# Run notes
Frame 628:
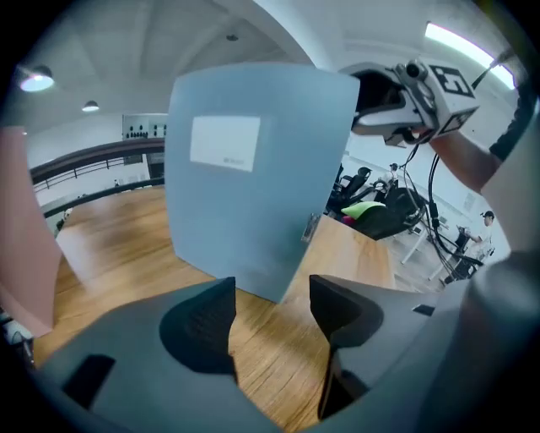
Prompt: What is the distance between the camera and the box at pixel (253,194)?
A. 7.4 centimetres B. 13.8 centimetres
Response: B. 13.8 centimetres

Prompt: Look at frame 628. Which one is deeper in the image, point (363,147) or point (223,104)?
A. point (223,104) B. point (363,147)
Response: B. point (363,147)

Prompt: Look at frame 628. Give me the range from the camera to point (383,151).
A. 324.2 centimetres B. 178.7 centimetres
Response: A. 324.2 centimetres

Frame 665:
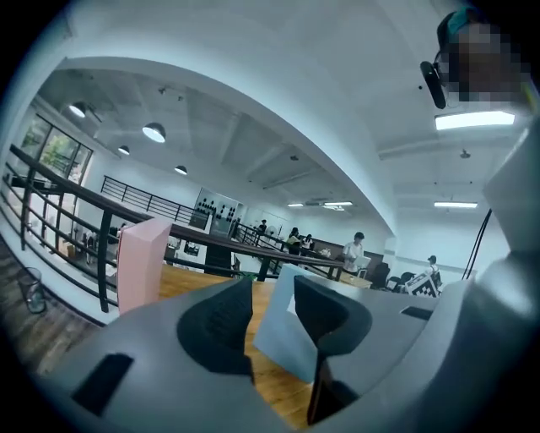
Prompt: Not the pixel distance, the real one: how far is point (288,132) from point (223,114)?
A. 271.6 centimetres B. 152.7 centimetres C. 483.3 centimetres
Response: A. 271.6 centimetres

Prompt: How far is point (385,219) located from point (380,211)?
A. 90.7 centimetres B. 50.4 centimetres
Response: B. 50.4 centimetres

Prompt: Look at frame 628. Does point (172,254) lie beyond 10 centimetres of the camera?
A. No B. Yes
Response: B. Yes

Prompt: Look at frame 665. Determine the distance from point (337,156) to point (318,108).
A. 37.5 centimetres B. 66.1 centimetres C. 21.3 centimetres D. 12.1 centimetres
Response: B. 66.1 centimetres

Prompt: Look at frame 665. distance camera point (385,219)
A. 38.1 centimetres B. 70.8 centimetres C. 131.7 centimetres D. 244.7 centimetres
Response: D. 244.7 centimetres

